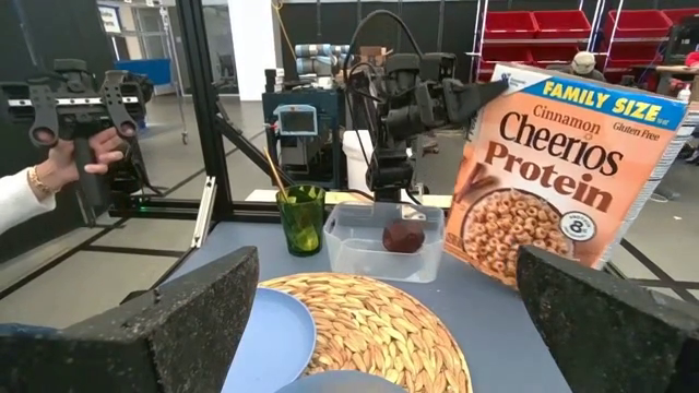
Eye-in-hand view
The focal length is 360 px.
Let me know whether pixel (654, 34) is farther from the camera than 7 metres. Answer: No
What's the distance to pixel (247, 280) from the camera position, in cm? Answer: 9.7 centimetres
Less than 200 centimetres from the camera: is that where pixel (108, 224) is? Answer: No
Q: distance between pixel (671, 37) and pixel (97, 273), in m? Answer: 5.086 metres
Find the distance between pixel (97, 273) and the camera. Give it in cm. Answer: 200.8 centimetres
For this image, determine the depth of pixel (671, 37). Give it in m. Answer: 3.328 metres
